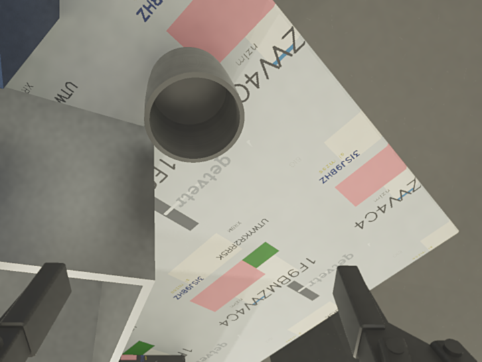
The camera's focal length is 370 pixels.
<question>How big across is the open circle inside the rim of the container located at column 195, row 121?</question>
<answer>5cm</answer>
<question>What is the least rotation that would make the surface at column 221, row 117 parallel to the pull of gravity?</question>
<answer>3°</answer>
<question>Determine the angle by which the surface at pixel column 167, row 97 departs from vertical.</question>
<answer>90°</answer>
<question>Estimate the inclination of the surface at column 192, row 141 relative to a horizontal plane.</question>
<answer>88°</answer>
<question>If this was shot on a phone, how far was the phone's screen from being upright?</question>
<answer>51°</answer>
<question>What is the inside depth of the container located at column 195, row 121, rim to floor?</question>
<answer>4cm</answer>
